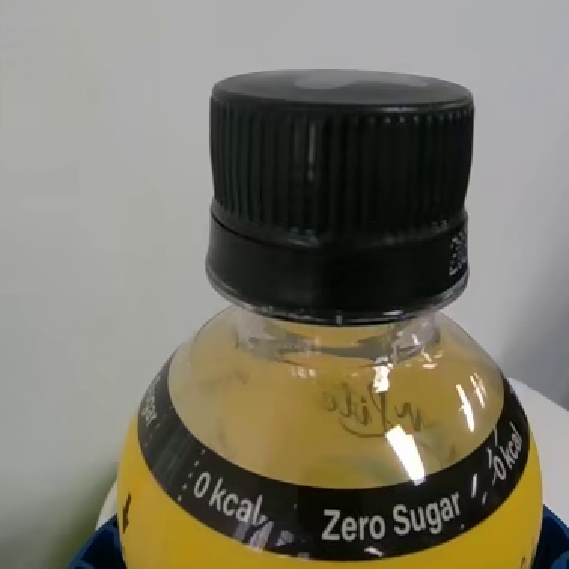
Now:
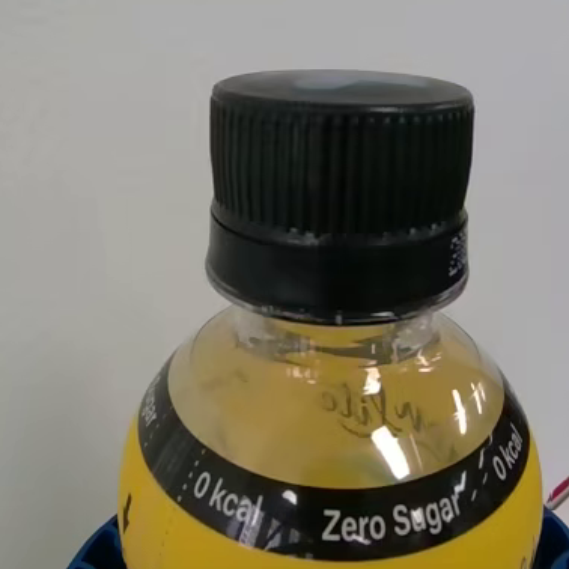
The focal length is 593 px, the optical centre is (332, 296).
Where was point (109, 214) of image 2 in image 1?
[205, 177]
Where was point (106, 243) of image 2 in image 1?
[202, 192]
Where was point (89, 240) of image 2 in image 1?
[195, 190]
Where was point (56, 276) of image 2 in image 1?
[178, 208]
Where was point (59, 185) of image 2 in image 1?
[185, 162]
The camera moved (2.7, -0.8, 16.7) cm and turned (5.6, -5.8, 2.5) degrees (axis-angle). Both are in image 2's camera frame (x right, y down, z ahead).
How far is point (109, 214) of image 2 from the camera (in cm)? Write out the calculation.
Same point in image 1: (205, 177)
Lens distortion: small
Without the rotation = (205, 177) rotated by (-5.6, 5.8, -2.5) degrees = (264, 242)
Parallax in x = 264 - 109 = 155 px
Pixels from centre = 264 - 332 = -68 px
Depth = (focal length * move right - pixels from centre * move ahead) / parallax = (593 * 2.7 - (-68) * 16.7) / 155 = (1601.1 - (-1135.6)) / 155 = 2736.7 / 155 = 17.7 cm
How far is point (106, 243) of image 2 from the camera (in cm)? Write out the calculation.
Same point in image 1: (202, 192)
Lens distortion: small
Without the rotation = (202, 192) rotated by (-5.6, 5.8, -2.5) degrees = (262, 256)
Parallax in x = 262 - 106 = 156 px
Pixels from centre = 262 - 332 = -70 px
Depth = (focal length * move right - pixels from centre * move ahead) / parallax = (593 * 2.7 - (-70) * 16.7) / 156 = (1601.1 - (-1169)) / 156 = 2770.1 / 156 = 17.8 cm
